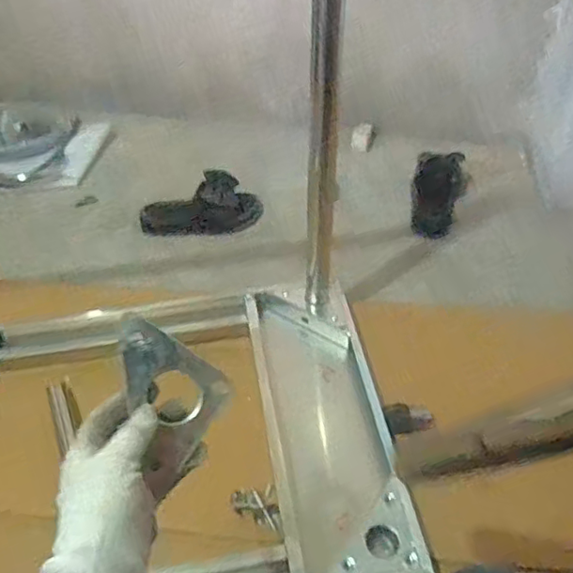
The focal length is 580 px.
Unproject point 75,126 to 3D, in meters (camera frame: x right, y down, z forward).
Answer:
(-0.527, -0.400, 1.449)

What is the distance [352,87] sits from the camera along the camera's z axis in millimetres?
1386

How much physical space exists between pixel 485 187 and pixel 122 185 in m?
0.797

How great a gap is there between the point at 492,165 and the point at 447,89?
20.3 cm

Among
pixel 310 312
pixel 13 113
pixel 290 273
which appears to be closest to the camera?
pixel 310 312

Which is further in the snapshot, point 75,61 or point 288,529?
point 75,61

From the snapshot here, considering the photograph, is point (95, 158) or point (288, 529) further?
point (95, 158)

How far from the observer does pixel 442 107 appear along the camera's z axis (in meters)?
1.344

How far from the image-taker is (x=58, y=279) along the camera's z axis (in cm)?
104.7

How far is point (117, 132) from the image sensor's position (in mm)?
1443

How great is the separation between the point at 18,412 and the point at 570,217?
107.0 centimetres

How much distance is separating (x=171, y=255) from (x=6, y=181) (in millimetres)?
493

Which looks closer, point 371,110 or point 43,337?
point 43,337

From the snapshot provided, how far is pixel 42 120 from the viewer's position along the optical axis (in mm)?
1419

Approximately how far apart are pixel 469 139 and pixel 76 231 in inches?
35.45

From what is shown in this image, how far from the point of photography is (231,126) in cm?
141.9

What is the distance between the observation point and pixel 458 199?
118.1 centimetres

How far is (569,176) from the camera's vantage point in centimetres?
114.2

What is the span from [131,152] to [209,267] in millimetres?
492

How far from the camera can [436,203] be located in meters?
1.148

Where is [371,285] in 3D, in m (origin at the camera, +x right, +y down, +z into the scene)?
(0.152, -0.003, 1.035)

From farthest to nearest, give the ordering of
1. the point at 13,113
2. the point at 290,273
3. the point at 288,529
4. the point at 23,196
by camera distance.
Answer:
1. the point at 13,113
2. the point at 23,196
3. the point at 290,273
4. the point at 288,529

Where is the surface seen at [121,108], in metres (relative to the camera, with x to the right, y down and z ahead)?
(-0.426, -0.460, 1.498)
